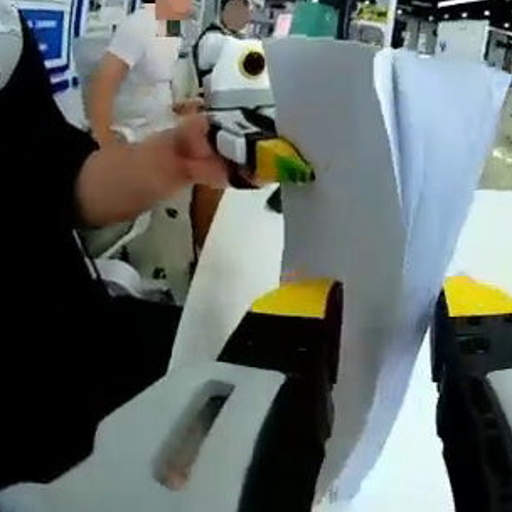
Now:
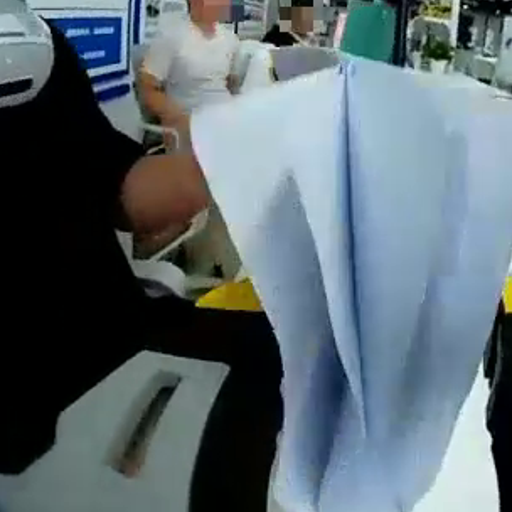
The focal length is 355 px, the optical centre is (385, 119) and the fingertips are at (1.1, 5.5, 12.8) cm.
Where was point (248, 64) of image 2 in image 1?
[218, 56]
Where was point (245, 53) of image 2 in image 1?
[213, 46]
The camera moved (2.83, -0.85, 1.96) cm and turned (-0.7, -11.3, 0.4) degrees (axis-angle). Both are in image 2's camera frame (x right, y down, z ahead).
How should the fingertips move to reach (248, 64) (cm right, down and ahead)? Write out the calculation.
Same point in image 1: (218, 56)
Lens distortion: too large to triangulate
Depth ~ 30.1 cm
Right of the camera ~ -12.4 cm
Down from the camera ~ -5.0 cm
Offset = (right, down, depth) - fingertips = (-12.4, -5.0, 30.1) - (1.1, 5.5, 12.8) = (-13.5, -10.5, 17.3) cm
Between the fingers? no
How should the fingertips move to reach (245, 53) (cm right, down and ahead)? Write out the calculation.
Same point in image 1: (213, 46)
Lens distortion: too large to triangulate
Depth ~ 30.6 cm
Right of the camera ~ -13.0 cm
Down from the camera ~ -6.2 cm
Offset = (right, down, depth) - fingertips = (-13.0, -6.2, 30.6) - (1.1, 5.5, 12.8) = (-14.1, -11.7, 17.8) cm
Between the fingers? no
